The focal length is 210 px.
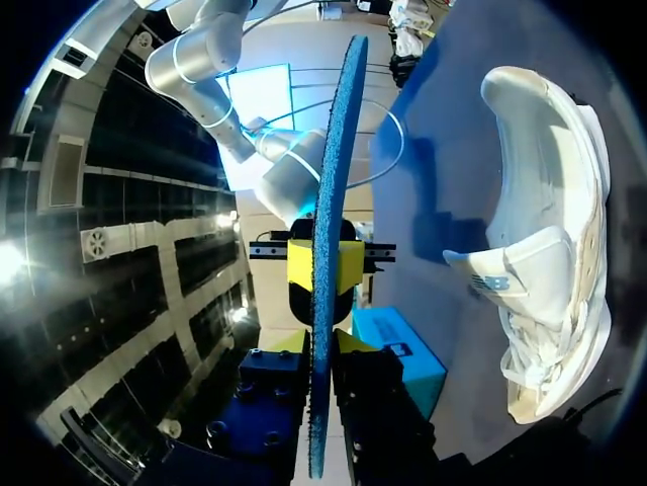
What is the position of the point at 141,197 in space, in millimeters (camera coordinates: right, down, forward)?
(-3013, -835, 2542)

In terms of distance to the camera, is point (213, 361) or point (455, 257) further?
point (213, 361)

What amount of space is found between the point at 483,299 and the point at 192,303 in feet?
15.366

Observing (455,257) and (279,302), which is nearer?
(455,257)

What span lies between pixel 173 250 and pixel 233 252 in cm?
206.9

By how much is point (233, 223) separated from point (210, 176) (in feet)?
4.832

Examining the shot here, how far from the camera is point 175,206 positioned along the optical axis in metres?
3.425

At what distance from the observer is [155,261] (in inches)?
114.31

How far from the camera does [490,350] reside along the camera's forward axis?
0.197 metres

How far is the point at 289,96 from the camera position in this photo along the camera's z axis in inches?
49.90

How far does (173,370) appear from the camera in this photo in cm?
272.9

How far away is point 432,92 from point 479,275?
16.60 inches

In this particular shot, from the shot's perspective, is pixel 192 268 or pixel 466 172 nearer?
pixel 466 172

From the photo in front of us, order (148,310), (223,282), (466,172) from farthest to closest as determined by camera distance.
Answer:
(223,282)
(148,310)
(466,172)

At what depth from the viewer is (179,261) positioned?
351.6 centimetres

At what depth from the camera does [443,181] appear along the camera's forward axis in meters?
0.340

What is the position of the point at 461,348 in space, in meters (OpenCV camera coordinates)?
(0.232, 0.167, 0.271)

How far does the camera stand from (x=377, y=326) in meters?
0.528

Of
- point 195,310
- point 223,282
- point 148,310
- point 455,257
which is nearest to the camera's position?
point 455,257

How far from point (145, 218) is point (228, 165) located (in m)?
2.447

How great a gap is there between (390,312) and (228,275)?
5.289m

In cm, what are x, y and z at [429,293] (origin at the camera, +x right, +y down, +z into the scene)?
(23.2, 9.7, 41.4)

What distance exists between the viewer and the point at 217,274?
185.47 inches
